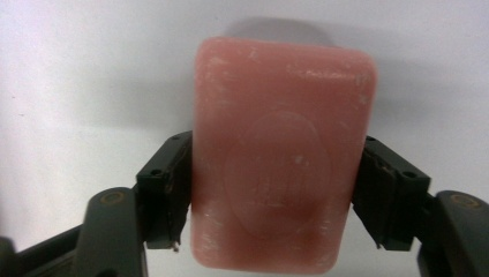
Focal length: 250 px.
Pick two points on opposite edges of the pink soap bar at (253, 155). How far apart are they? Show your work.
Actual size ≈ 4.5 cm
Edges: (192, 150), (358, 165)
Size in pixels = √((358 − 192)² + (165 − 150)²) = 167 px
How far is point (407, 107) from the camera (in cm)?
10.0
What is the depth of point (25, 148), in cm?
10.4
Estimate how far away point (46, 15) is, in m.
0.089
